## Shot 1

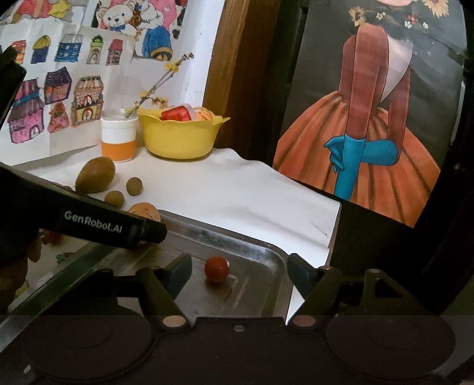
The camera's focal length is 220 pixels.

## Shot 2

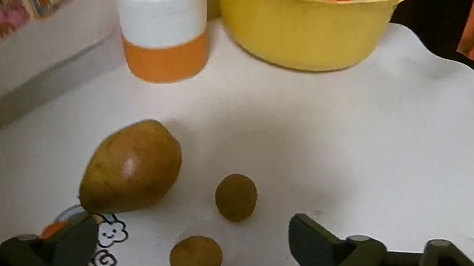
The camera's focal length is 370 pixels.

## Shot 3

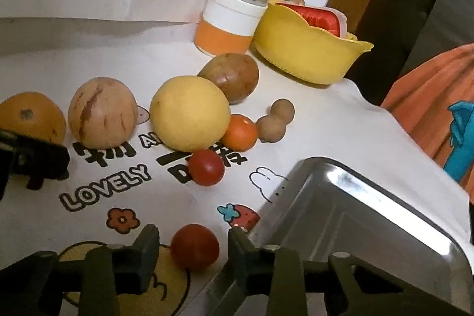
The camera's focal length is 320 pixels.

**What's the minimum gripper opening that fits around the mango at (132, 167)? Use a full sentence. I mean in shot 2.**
A gripper closing on the mango at (132, 167) needs an opening of about 6.4 centimetres.

